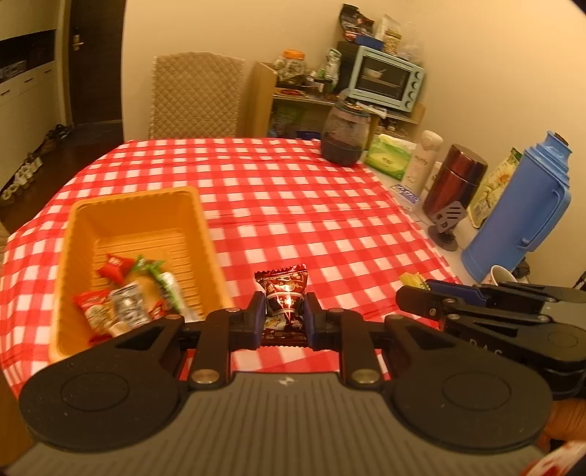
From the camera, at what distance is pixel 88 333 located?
0.260 metres

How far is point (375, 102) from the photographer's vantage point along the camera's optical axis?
1.316 m

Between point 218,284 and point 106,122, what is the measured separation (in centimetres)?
326.6

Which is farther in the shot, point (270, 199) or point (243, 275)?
point (270, 199)

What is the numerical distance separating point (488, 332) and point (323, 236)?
406 millimetres

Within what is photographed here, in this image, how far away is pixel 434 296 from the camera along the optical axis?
161 mm

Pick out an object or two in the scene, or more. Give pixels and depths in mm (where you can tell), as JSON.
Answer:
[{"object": "blue thermos", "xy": [527, 205]}, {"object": "dark red wrapped candy", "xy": [285, 293], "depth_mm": 153}, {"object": "orange tray", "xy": [200, 223], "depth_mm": 371}]

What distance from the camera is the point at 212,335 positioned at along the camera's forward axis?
0.267 ft

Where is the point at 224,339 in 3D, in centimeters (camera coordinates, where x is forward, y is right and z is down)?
(7.9, -1.9, 3.4)

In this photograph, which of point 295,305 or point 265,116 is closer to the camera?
point 295,305

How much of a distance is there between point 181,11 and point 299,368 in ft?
5.121

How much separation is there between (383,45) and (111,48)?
270.0cm

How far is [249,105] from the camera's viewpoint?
1405 mm

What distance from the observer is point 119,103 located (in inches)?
94.74

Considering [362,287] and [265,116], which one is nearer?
[362,287]

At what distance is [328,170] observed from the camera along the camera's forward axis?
71.4cm

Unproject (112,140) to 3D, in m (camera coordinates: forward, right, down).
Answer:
(2.221, -1.714, -0.902)

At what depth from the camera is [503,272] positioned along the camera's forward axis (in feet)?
1.387
